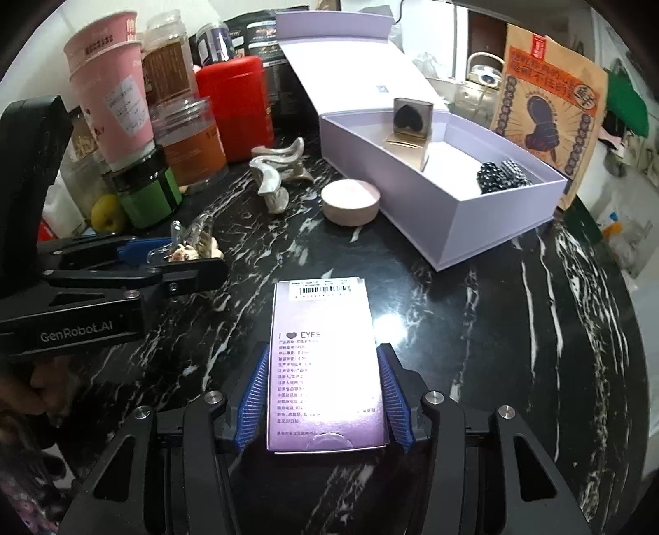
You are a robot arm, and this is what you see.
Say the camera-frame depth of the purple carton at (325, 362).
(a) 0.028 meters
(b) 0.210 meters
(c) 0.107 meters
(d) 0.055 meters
(c) 0.107 meters
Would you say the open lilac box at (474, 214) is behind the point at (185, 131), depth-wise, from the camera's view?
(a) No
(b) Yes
(a) No
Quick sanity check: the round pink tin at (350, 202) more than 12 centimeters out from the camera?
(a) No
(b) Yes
(b) Yes
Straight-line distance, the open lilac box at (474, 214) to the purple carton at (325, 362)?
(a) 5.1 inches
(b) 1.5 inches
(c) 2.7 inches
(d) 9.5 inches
(a) 5.1 inches
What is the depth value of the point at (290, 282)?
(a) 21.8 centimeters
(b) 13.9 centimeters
(b) 13.9 centimeters
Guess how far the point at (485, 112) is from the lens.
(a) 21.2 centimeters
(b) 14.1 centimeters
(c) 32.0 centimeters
(c) 32.0 centimeters
